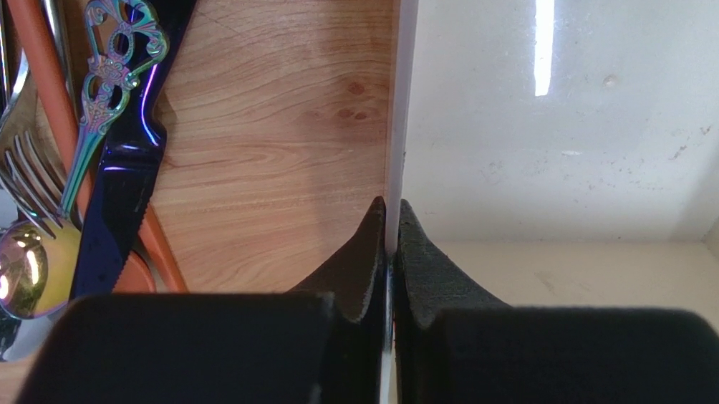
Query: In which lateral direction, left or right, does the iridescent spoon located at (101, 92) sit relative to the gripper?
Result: Left.
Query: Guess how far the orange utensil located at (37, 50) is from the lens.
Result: 0.127 metres.
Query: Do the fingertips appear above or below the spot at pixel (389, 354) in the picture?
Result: Above.
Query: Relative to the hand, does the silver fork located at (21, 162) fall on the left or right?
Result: Left.
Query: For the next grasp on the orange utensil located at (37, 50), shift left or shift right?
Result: Left.
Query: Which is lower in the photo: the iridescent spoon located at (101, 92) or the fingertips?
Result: The fingertips.
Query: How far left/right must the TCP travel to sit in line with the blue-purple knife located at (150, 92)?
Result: Left 0.074 metres.
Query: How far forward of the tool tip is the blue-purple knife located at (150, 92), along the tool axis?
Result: 0.022 metres.
